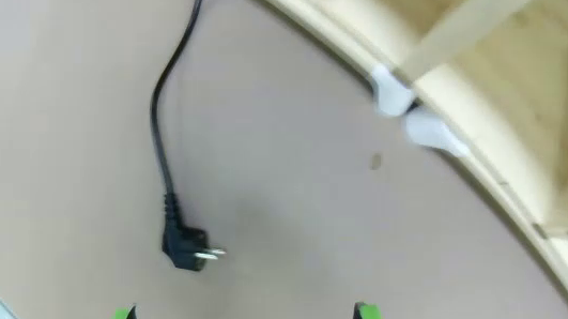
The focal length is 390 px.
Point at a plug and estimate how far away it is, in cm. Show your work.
Location: (184, 243)
Opposite edges: (163, 251), (192, 227)
Span in pixels = sqrt((192 - 163)^2 + (251 - 227)^2) = 38 px
True span: about 3.3 cm
Depth = focal length * true span / span in pixels = 390 * 3.3 / 38 = 33.9 cm
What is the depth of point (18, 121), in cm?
35.4
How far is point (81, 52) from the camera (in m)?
0.351
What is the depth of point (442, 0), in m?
0.270
